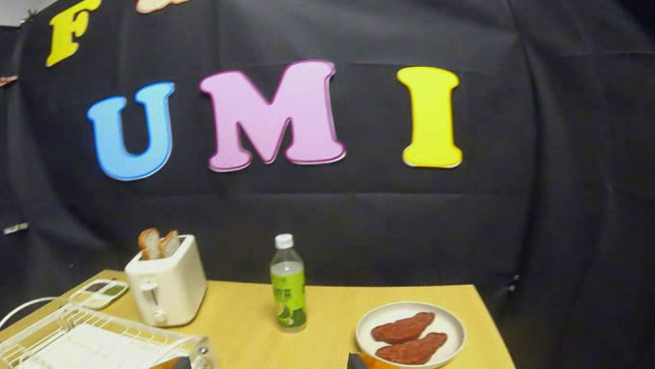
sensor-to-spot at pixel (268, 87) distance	72cm.
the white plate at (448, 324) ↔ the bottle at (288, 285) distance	31cm.
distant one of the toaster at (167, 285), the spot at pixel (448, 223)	The spot at pixel (448, 223).
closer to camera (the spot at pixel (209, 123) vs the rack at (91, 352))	The rack at (91, 352).
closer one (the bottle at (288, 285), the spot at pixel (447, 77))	The bottle at (288, 285).
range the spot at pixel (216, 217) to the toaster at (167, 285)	29cm.
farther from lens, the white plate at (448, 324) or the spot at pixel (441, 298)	The spot at pixel (441, 298).
